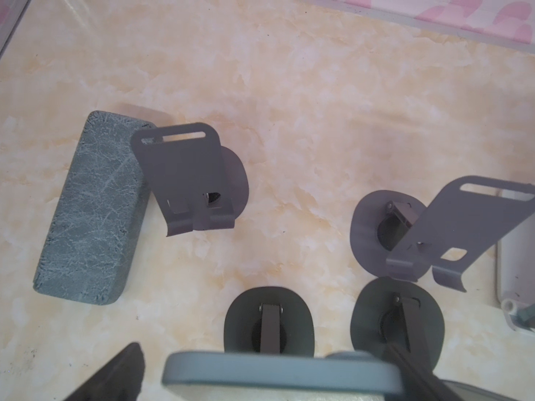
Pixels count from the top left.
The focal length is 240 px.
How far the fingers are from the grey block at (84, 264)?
7.4 in
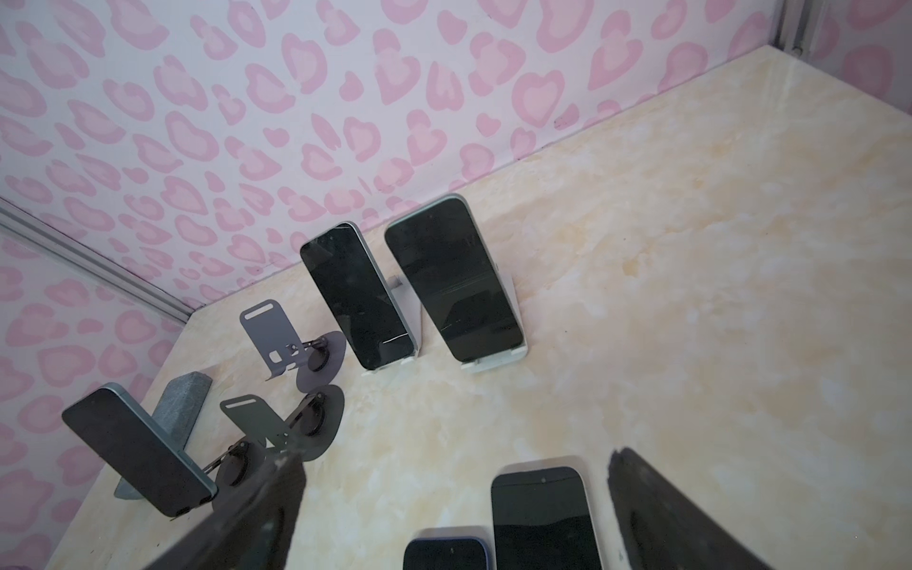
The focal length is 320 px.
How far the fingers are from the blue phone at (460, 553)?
7.5 in
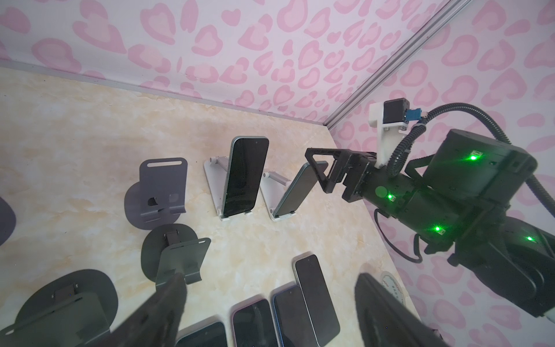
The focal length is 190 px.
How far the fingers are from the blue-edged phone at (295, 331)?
13.2 in
